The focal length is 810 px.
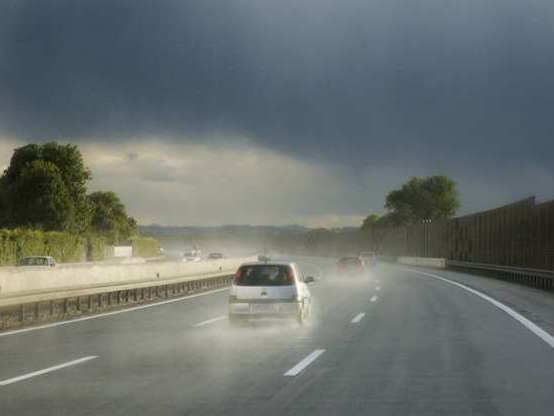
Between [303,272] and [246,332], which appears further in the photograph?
[303,272]

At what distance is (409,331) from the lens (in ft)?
53.2

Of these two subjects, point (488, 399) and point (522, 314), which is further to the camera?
point (522, 314)

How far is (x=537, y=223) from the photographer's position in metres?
39.5

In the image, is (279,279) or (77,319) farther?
(77,319)

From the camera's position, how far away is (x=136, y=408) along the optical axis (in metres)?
8.08

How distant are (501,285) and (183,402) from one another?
3209 centimetres

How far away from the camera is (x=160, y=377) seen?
10240 millimetres

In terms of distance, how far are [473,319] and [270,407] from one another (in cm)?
1202

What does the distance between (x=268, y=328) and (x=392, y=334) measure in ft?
9.36

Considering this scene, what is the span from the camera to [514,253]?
45047 millimetres

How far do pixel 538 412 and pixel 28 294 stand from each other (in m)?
13.6

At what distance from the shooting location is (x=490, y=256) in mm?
52892

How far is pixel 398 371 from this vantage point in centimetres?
1065

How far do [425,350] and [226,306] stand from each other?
38.4 ft

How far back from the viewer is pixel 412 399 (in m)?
8.56

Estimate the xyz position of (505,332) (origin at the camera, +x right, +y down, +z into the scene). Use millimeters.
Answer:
(4499, 2447, 16052)

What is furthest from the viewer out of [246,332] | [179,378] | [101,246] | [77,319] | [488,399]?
[101,246]

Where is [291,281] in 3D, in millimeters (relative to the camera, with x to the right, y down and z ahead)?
(286, 1490, 16594)

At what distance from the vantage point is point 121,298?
26837 millimetres

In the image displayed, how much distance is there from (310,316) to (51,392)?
11.1 metres

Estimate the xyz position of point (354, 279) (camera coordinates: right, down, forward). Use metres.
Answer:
(4.28, 3.95, 45.26)

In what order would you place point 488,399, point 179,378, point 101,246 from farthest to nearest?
point 101,246
point 179,378
point 488,399
